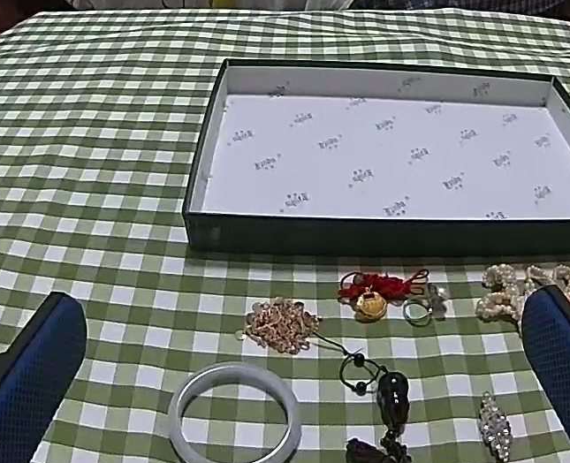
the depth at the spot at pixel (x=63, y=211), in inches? Somewhere near 15.1 inches.
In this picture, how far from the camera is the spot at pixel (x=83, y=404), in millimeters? Its depth is about 277 millimeters.
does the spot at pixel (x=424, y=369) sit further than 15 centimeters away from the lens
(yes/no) yes
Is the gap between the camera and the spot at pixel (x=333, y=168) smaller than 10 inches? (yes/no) no
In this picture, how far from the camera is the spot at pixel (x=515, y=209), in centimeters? Around 39.0 centimeters.
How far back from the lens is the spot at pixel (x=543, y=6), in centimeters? The camera is 119.8 centimeters from the spot at pixel (x=543, y=6).
